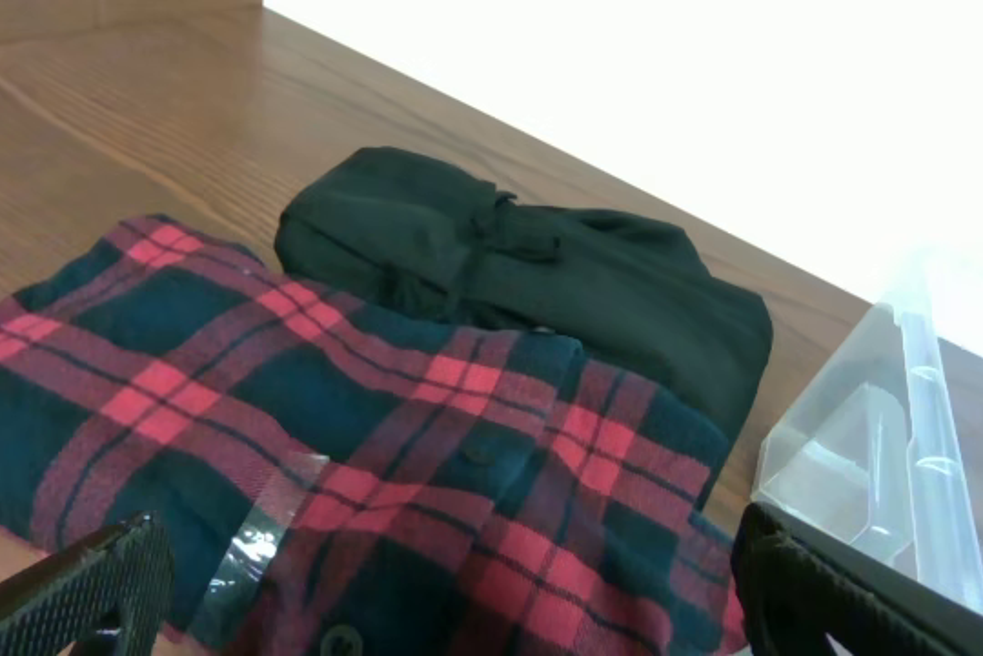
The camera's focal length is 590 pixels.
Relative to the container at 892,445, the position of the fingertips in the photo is lower.
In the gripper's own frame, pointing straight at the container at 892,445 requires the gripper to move down.
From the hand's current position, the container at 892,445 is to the right.
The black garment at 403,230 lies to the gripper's left.
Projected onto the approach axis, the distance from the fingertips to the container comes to 9.0 centimeters.
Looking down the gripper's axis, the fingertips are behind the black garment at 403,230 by 23.7 centimeters.
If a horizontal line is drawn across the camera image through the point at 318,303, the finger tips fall below it.
